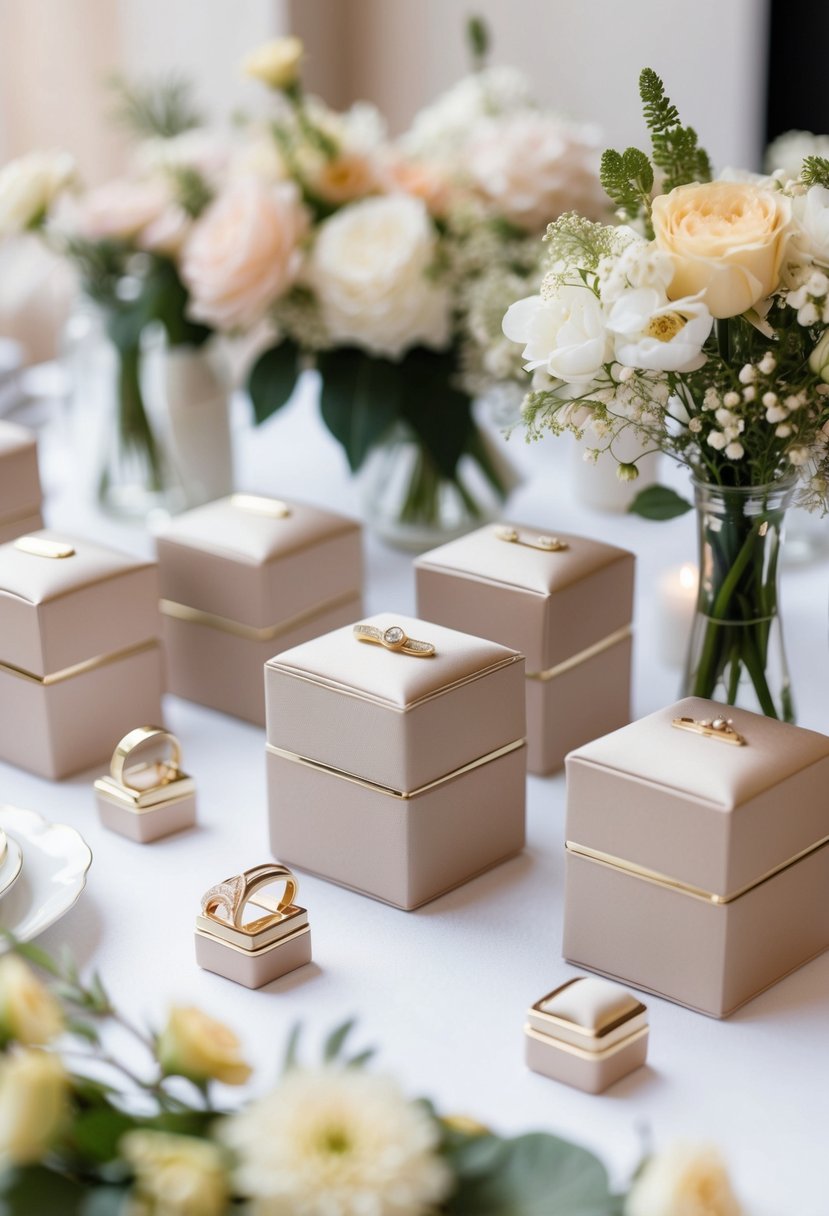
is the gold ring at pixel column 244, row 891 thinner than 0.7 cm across no
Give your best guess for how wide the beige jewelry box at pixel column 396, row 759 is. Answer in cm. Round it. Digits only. 8
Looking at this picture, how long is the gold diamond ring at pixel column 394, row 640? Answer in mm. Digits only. 26
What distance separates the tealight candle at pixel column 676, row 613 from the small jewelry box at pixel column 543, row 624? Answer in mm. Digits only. 97
